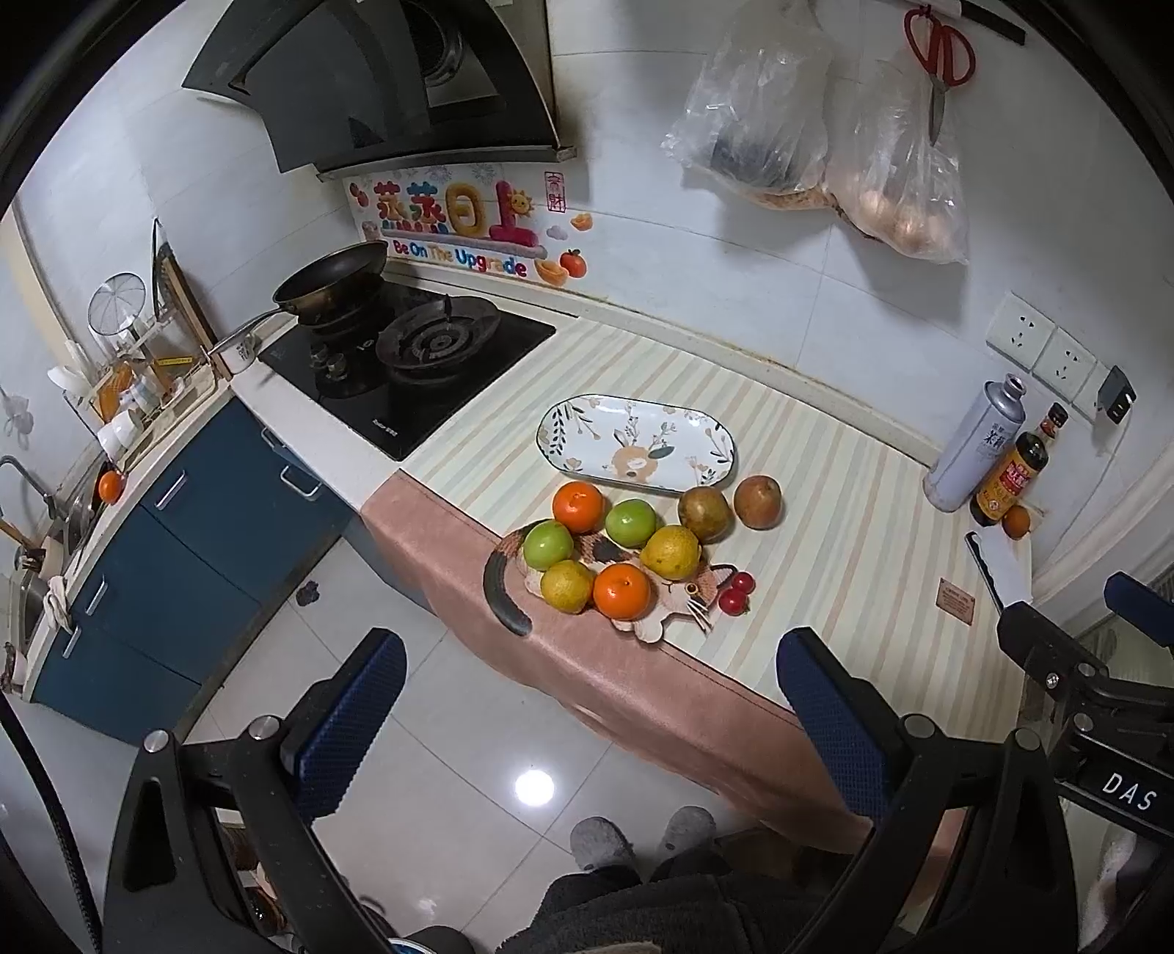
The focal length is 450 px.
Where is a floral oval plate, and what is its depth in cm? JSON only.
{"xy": [609, 439], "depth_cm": 64.4}
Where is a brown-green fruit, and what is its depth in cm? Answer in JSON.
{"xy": [703, 508], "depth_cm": 51.1}
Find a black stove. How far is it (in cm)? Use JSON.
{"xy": [328, 359], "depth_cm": 77.5}
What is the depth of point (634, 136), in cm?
50.9
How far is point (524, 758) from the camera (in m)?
1.056
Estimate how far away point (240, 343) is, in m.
0.840
